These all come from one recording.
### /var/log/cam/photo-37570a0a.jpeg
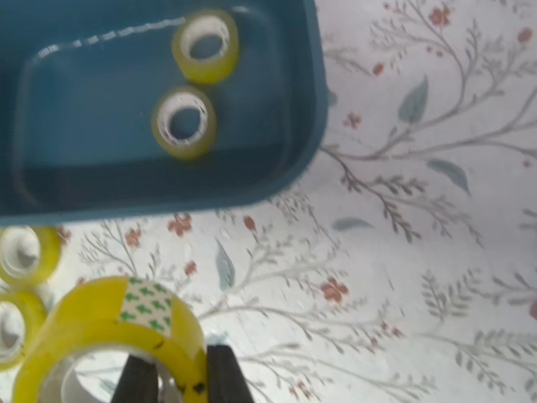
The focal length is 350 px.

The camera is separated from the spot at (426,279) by 9.5 in.
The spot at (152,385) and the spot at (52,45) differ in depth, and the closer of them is the spot at (152,385).
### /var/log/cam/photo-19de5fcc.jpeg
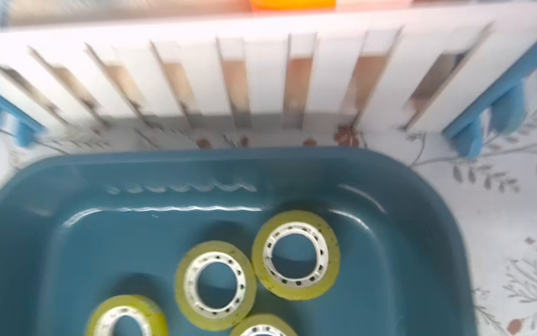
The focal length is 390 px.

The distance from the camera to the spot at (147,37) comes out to 7.1 in.
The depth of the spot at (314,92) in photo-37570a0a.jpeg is 7.5 in.
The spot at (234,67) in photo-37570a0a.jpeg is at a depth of 10.1 in.
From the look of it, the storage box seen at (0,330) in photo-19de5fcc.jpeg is 7.8 in from the camera.
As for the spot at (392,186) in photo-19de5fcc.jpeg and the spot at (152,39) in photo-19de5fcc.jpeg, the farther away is the spot at (392,186) in photo-19de5fcc.jpeg.
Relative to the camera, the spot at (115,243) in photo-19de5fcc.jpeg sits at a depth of 9.9 in.
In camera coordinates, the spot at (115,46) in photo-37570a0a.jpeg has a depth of 10.3 in.
